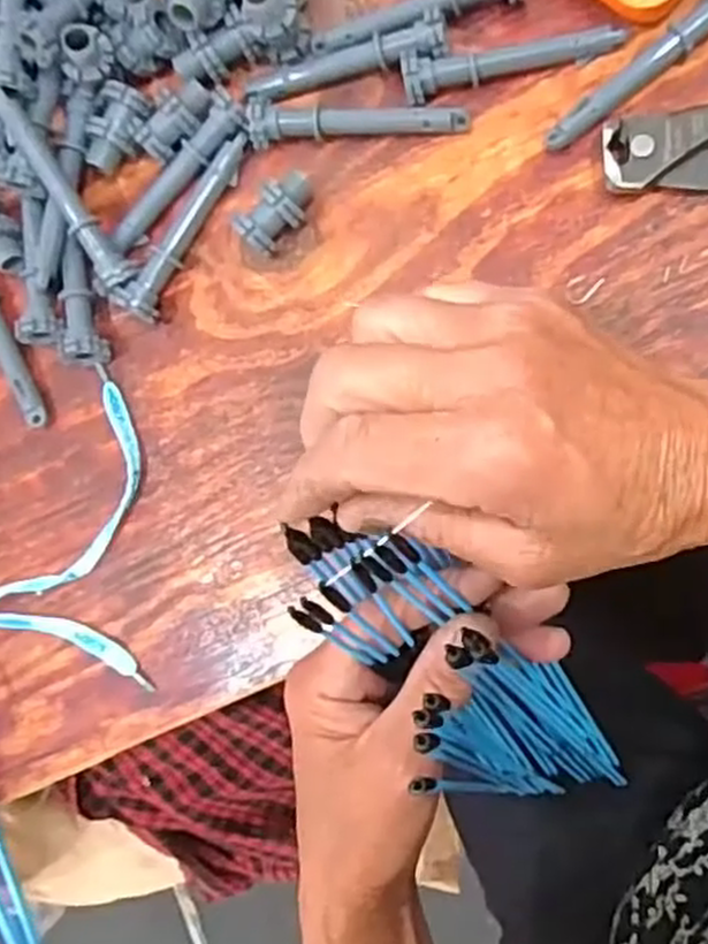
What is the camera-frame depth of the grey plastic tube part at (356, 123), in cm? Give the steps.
Edges: (244, 126), (469, 126)
Real size parallel to the image plane ≈ 9.6 cm
Size in pixels = 469 - 244 = 225 px
Focal length ≈ 870 px
Distance = focal length × real size / size in pixels = 870 × 9.6 / 225 = 37.1 cm
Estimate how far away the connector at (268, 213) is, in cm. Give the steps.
Edges: (309, 180), (245, 243)
Real size parallel to the image plane ≈ 3.9 cm
Size in pixels = √((309 - 245)² + (243 - 180)²) = 90 px
Distance = focal length × real size / size in pixels = 870 × 3.9 / 90 = 37.7 cm
